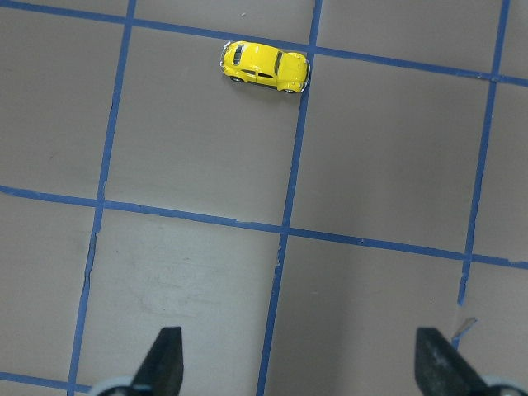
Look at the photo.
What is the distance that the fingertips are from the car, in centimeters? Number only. 37.6
